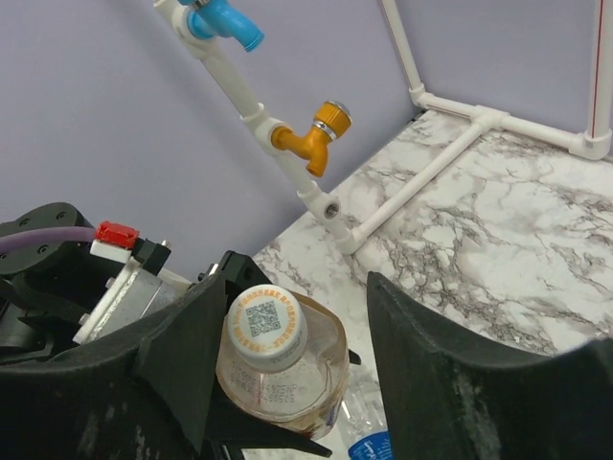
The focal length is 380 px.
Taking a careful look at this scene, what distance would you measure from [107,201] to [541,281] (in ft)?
2.24

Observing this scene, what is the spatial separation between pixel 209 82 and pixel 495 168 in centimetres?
51.2

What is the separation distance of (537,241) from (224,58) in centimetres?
49.0

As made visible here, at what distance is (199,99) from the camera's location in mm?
627

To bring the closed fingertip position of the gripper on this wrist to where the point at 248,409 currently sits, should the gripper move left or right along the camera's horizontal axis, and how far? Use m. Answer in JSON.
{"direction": "left", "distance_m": 0.022}

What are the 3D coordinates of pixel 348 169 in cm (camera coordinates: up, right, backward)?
(14.5, 8.8, -85.7)

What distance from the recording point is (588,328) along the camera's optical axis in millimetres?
449

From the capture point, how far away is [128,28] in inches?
20.98

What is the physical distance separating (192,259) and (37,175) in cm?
30.5

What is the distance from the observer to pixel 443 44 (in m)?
0.69

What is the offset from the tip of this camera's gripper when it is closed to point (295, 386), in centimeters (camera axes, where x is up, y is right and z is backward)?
(-4.8, 0.0, -1.6)

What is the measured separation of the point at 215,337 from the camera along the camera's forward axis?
13.0cm

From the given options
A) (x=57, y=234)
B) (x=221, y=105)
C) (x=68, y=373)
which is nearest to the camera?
(x=68, y=373)

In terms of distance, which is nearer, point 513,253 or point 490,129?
point 513,253

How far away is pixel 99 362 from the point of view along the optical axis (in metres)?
0.07

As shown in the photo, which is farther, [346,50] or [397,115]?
[397,115]

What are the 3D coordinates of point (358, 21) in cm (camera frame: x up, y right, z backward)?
(39.6, 9.2, -69.9)

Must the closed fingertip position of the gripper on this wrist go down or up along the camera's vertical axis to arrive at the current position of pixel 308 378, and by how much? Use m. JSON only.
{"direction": "down", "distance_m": 0.045}

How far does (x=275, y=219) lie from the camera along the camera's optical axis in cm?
82.6

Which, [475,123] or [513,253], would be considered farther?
[475,123]

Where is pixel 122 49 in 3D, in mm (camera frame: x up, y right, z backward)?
(267, -273, -541)

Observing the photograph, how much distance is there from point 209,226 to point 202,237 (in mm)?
26

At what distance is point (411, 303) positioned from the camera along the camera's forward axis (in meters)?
0.10

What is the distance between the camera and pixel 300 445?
23.9 centimetres

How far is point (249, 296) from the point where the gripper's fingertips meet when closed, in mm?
19

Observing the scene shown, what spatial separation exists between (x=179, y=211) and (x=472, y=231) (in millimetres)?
519

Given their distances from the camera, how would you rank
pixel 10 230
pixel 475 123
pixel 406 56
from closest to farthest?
pixel 10 230
pixel 475 123
pixel 406 56
